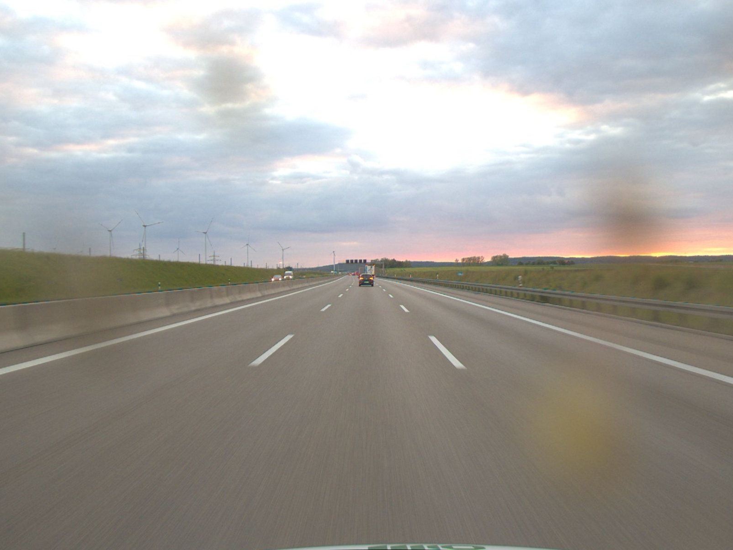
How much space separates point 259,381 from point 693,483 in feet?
21.1

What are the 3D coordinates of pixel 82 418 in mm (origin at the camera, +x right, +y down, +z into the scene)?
(-2984, 1438, 7883)

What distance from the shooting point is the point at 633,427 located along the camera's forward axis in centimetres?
736

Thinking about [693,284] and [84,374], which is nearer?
[84,374]

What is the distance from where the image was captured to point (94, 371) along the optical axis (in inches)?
447

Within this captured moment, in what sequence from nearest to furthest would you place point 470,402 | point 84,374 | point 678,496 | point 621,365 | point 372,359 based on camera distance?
1. point 678,496
2. point 470,402
3. point 84,374
4. point 621,365
5. point 372,359

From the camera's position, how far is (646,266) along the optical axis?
3445 cm

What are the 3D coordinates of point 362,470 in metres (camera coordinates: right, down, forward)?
(-0.03, 1.43, 5.69)

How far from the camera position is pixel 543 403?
874 cm

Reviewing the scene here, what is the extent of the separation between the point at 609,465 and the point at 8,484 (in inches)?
180

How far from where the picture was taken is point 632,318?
24.7m

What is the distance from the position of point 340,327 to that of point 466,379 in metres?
10.3

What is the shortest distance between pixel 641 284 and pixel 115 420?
93.3 ft

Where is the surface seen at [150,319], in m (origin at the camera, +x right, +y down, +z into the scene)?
(-6.57, 1.30, 22.67)

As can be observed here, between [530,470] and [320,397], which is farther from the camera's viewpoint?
[320,397]

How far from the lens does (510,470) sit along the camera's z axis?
580 centimetres

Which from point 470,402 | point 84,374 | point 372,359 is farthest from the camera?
point 372,359

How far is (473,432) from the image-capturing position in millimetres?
7065

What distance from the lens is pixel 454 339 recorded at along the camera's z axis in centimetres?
1710

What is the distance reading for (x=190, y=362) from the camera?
1258cm

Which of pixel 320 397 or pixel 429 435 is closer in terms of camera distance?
pixel 429 435

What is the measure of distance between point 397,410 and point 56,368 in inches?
244

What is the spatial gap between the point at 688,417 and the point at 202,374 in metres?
6.73
